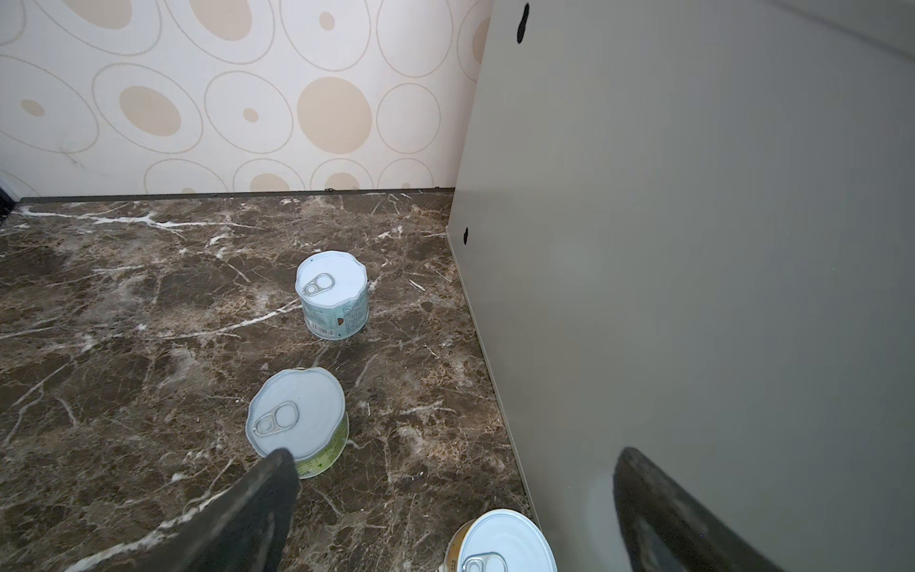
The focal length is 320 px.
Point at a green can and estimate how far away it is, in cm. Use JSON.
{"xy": [297, 421], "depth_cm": 26.2}
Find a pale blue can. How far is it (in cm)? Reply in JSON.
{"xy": [332, 292], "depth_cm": 33.9}
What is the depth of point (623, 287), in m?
0.18
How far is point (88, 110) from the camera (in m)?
0.39
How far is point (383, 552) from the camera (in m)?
0.27
